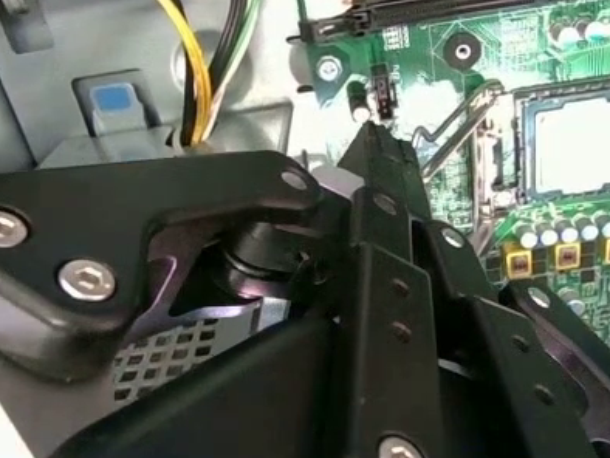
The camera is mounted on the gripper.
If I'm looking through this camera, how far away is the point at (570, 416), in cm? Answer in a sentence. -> The point at (570, 416) sits 8.2 centimetres from the camera.
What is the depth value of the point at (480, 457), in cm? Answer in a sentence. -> In this image, the depth of the point at (480, 457) is roughly 7.8 centimetres.
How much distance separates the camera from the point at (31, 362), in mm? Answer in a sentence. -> Seen from the camera, the point at (31, 362) lies at a depth of 71 millimetres.
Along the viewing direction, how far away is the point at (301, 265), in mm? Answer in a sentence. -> The range from the camera to the point at (301, 265) is 113 millimetres.
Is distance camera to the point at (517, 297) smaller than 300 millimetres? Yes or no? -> Yes
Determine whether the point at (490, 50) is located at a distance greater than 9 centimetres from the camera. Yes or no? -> Yes
